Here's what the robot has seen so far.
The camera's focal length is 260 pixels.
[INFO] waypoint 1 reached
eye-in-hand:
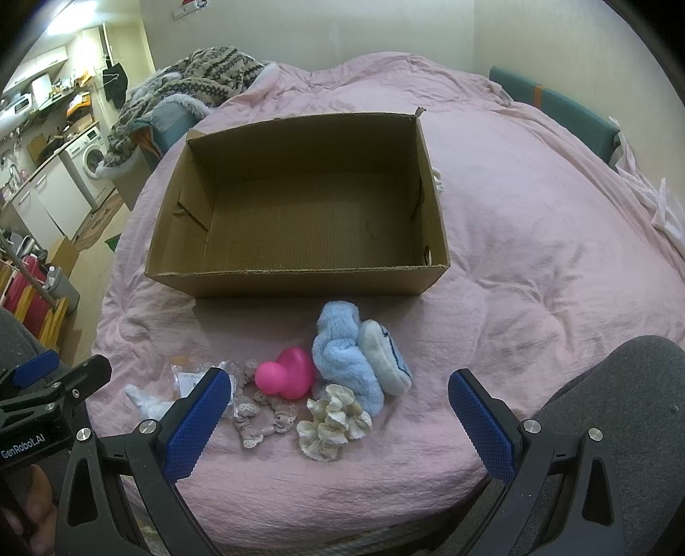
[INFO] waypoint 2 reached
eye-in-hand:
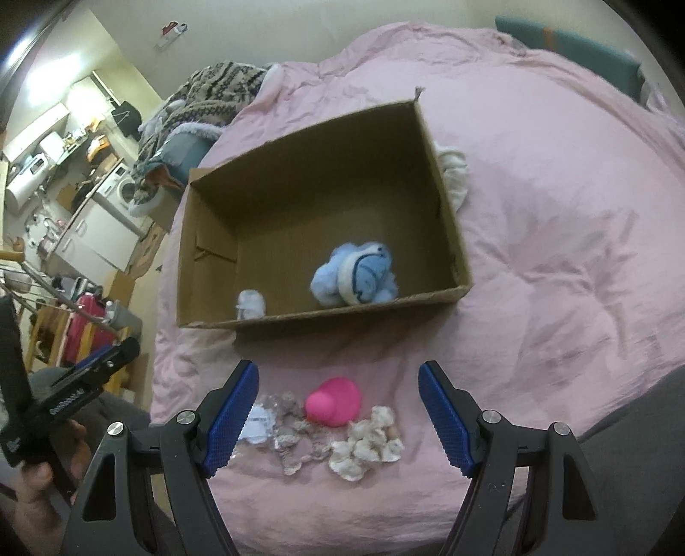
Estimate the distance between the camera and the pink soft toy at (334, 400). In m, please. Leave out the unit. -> 0.210
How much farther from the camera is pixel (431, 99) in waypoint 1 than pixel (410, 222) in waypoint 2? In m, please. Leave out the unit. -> 0.556
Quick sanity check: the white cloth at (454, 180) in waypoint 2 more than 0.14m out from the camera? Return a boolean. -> True
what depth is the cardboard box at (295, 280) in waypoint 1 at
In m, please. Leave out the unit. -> 0.220
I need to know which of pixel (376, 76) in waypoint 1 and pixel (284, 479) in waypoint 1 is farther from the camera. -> pixel (376, 76) in waypoint 1
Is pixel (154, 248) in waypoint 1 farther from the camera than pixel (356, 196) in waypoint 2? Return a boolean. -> False
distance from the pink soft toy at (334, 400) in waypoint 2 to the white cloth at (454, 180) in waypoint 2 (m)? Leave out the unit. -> 0.283
